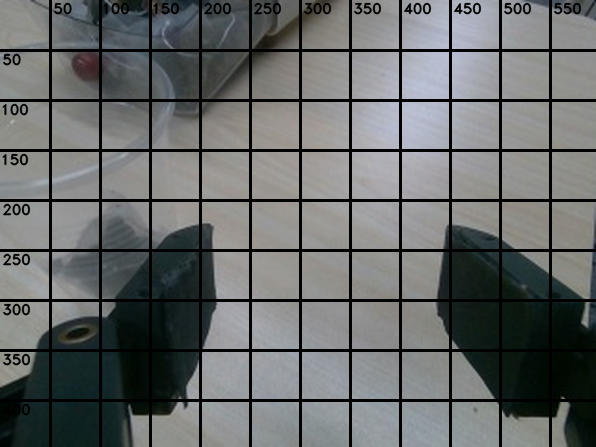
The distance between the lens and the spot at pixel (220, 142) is 25 cm.
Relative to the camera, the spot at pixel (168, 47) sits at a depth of 22 cm.
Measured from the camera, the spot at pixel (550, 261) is 22 cm away.
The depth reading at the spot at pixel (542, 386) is 7 cm.
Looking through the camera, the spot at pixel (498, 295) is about 8 cm away.
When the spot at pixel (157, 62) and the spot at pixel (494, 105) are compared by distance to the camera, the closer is the spot at pixel (157, 62).
